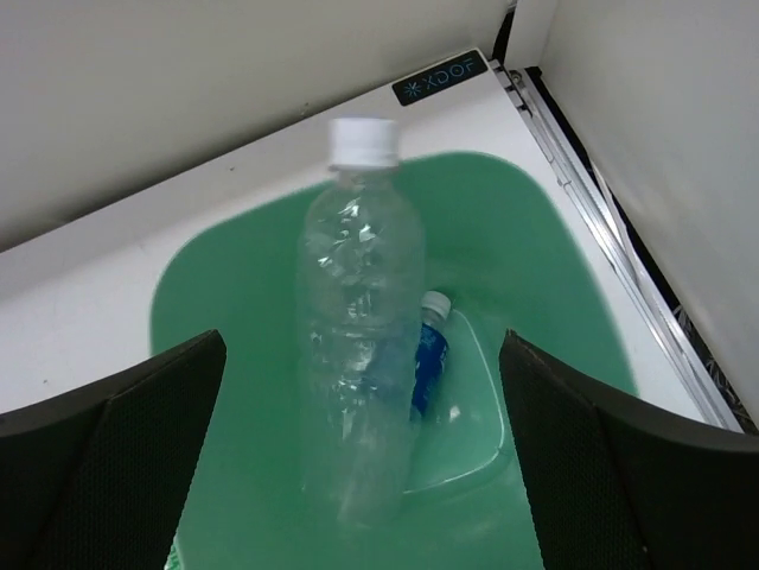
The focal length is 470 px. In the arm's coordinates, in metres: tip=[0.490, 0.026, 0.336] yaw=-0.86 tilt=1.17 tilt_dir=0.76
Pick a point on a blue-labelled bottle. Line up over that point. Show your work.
Blue-labelled bottle: pixel (426, 363)
Going straight down, the gripper lands at: (408, 398)
Gap right in the picture ≈ 0.019 m
Gap up in the picture ≈ 0.025 m
Picture right, in the arm's axes = (cos(yaw), sin(yaw)) = (cos(-0.86), sin(-0.86)) = (0.652, -0.758)
Picture up, in the arm's axes = (-sin(yaw), cos(yaw)) = (0.758, 0.652)
Move = gap right × picture right + gap up × picture up = 0.019 × (0.652, -0.758) + 0.025 × (0.758, 0.652) = (0.031, 0.002) m
Goal = tip + move = (0.490, 0.026) + (0.031, 0.002) = (0.521, 0.028) m
Length of the move = √(0.031² + 0.002²) = 0.031 m
Lined up to begin with (within 0.02 m)? 0.031 ≥ 0.02, so no
